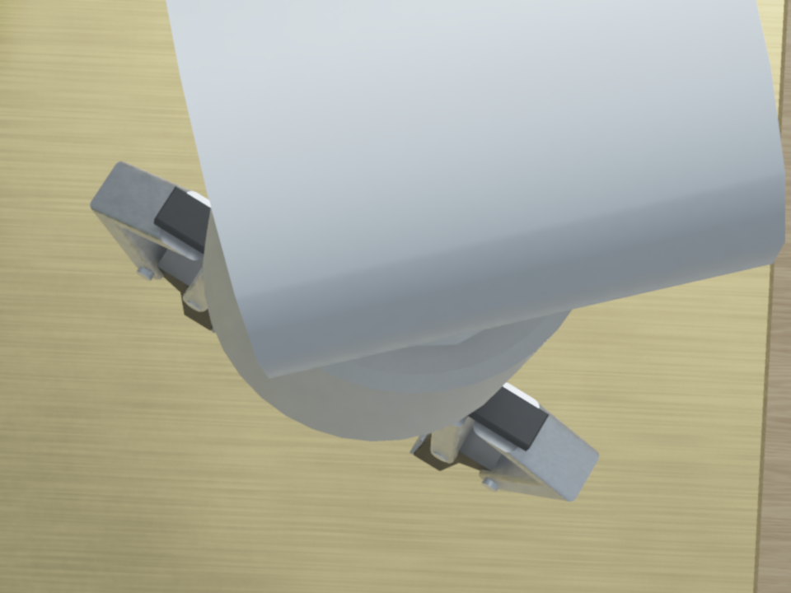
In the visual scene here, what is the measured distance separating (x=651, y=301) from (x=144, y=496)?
210 mm

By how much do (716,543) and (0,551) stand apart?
0.277m

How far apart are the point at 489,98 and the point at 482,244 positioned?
0.88 inches

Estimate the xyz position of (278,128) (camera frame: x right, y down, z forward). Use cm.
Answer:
(-1.7, -2.4, 32.4)

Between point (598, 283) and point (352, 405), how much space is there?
0.110m

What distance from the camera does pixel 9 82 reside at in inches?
34.37

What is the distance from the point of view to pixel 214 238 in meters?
0.436

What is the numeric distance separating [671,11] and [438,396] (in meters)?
0.126

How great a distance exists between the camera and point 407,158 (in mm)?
325

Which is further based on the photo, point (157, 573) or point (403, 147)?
point (157, 573)

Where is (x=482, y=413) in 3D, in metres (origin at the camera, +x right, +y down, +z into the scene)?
(0.021, 0.028, 0.539)

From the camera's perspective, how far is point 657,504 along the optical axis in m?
0.880

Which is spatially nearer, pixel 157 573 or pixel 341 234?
pixel 341 234

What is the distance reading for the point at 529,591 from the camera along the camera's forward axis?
0.882 meters

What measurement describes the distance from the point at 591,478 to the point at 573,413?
1.04 inches

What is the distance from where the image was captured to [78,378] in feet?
2.881

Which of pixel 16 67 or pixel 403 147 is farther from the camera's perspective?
pixel 16 67

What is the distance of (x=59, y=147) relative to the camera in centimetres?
87.4

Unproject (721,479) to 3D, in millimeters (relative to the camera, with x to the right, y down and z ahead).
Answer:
(126, 71, 880)

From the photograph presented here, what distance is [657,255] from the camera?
0.343 metres

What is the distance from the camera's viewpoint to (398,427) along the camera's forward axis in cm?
46.7
